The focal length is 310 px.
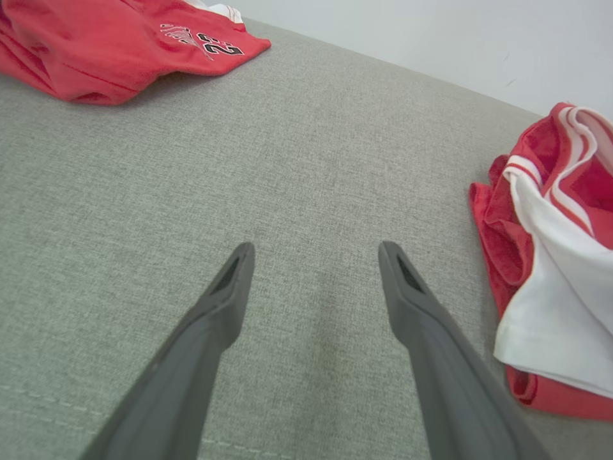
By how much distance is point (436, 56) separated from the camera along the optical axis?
524 millimetres

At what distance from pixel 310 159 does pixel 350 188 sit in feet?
0.102

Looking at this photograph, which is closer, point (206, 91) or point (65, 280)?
point (65, 280)

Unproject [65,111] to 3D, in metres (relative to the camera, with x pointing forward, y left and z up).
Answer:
(0.175, 0.139, 0.068)

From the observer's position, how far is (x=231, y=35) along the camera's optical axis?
10.92 inches

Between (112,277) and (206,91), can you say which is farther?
(206,91)

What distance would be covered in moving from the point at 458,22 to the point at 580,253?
51.4cm

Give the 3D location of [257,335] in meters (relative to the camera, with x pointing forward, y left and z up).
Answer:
(0.129, 0.020, -0.043)

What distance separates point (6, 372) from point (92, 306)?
0.111 ft

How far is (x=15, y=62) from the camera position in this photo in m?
0.169

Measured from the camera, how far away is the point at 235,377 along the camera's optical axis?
0.120 meters

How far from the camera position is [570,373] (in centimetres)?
13.0

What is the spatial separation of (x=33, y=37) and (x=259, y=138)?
4.97 inches

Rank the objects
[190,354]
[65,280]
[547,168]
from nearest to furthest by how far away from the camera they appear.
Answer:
[190,354] → [65,280] → [547,168]

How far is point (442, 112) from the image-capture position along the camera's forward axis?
269 millimetres

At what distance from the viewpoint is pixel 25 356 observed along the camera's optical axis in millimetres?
111

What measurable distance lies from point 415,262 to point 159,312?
0.121 meters

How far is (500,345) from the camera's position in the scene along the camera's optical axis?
0.137 m

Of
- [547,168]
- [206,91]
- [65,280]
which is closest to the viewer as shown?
[65,280]

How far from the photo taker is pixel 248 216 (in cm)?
15.8

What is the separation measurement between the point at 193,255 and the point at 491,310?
14.5cm

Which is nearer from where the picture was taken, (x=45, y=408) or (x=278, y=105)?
(x=45, y=408)

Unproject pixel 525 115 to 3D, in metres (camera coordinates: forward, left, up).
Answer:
(0.312, -0.228, 0.119)
